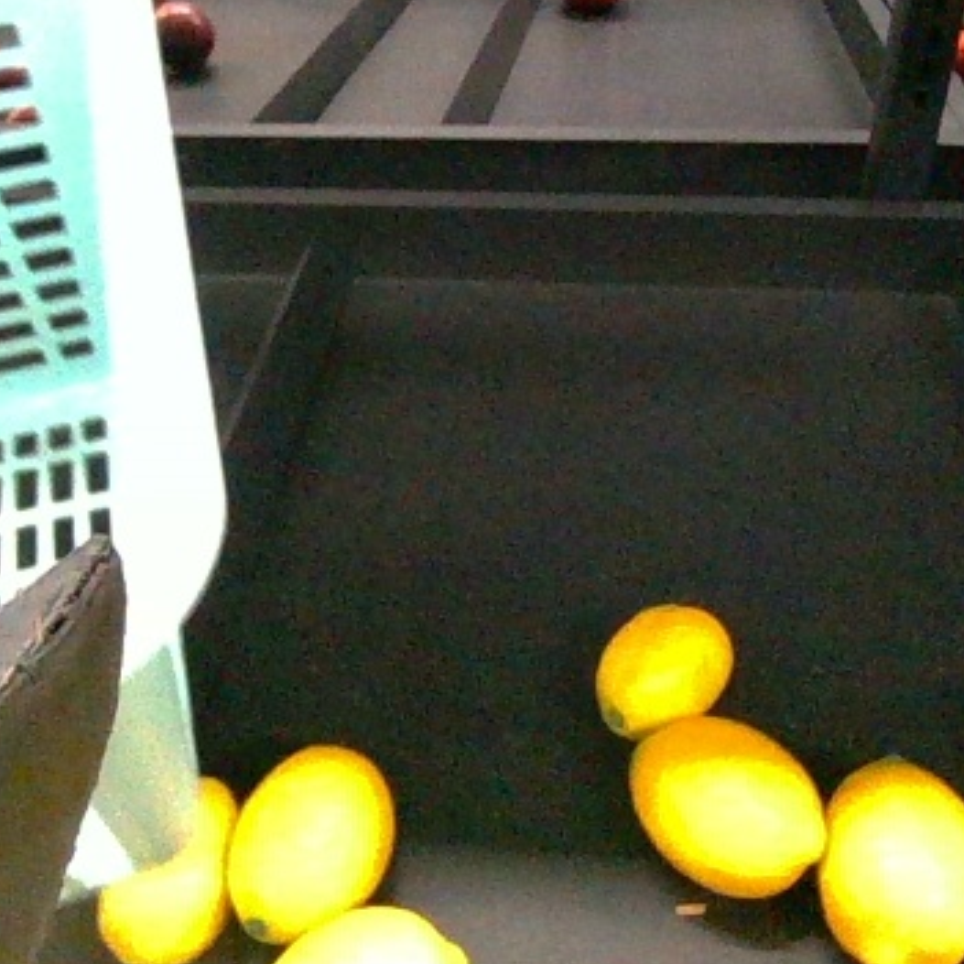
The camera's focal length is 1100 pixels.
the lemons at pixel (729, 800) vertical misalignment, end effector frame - down 32 centimetres
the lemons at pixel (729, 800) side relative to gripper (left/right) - right
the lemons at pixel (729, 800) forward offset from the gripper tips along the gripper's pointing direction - 22 centimetres
